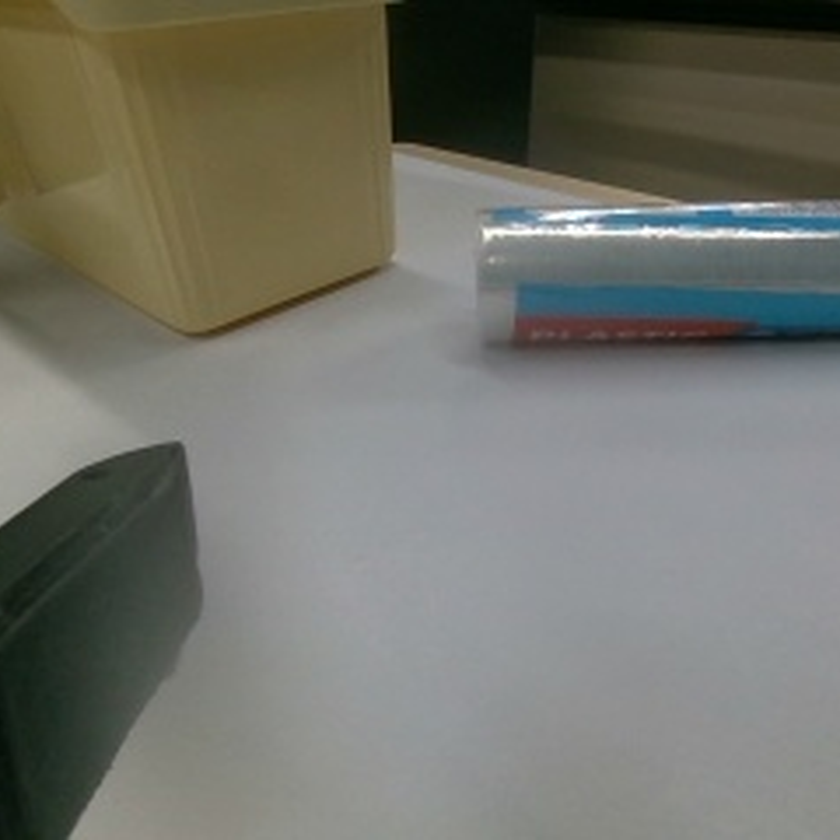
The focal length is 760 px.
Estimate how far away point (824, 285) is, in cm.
32.6
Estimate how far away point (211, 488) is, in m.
0.264
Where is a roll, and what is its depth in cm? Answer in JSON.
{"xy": [680, 271], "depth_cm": 32.2}
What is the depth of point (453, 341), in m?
0.355
